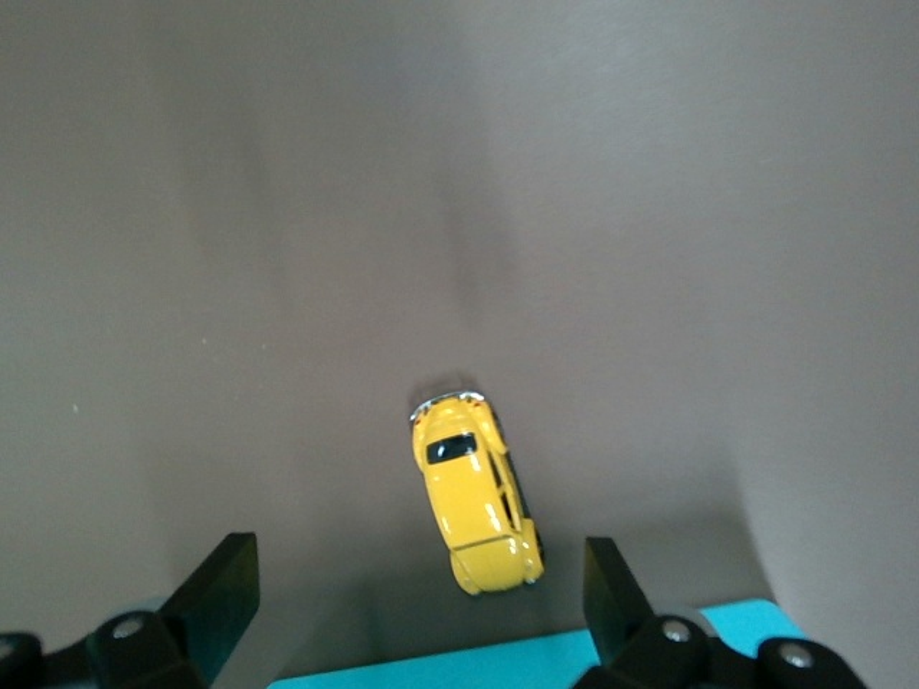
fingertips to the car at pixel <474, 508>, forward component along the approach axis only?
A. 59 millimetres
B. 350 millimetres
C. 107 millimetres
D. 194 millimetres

C.

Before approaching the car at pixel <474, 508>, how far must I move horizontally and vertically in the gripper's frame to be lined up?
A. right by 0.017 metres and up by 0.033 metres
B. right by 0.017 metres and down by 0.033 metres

B.

